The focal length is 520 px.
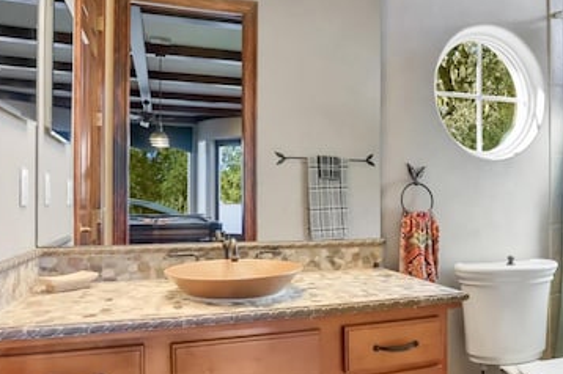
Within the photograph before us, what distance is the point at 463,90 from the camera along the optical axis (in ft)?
7.89

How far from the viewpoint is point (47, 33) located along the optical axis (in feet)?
5.99

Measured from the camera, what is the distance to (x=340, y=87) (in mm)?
2118

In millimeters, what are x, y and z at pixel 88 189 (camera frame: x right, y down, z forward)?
(-677, 9, 1968)

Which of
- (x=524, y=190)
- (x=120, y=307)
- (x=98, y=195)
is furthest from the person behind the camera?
(x=524, y=190)

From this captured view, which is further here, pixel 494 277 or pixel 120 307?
pixel 494 277

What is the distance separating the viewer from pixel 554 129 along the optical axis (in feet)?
7.82

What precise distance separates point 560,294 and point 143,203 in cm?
197

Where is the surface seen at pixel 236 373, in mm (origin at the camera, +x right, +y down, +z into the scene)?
(-119, 522, 1475)

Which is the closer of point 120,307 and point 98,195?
point 120,307

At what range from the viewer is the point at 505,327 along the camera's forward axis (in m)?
2.07

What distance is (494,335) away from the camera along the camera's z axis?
2.07 meters

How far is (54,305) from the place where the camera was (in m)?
1.59

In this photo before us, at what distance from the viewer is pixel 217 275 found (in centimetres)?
181

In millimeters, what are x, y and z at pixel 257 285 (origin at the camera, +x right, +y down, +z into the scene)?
(-66, 290, 1543)

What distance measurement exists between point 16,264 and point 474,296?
1660 millimetres

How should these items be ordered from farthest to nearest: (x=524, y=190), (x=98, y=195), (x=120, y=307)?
1. (x=524, y=190)
2. (x=98, y=195)
3. (x=120, y=307)

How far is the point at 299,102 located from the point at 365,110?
281 millimetres

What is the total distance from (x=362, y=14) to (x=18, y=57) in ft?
4.13

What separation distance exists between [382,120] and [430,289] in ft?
2.66

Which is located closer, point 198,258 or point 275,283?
point 275,283

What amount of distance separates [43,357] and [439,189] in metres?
1.61

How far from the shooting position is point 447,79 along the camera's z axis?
2391 mm
